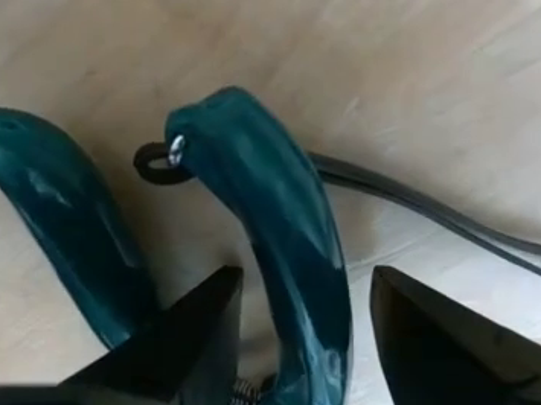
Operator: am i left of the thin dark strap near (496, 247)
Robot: Yes
